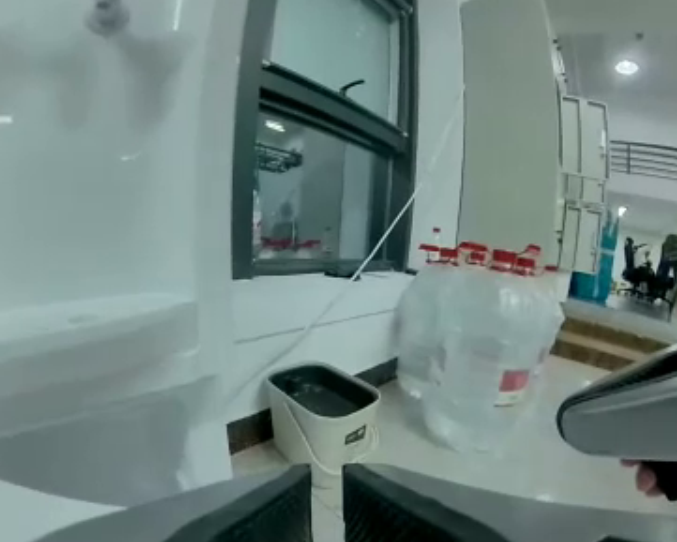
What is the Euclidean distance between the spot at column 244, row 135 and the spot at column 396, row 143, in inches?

33.5 inches

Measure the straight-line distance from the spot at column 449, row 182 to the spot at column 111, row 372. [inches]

55.8 inches

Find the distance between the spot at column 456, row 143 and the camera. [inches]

49.8 inches

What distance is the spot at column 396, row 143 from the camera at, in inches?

54.5 inches

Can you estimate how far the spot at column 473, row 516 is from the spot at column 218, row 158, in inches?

8.3 inches

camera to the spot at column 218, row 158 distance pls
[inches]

6.7 inches

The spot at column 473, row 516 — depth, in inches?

2.2 inches

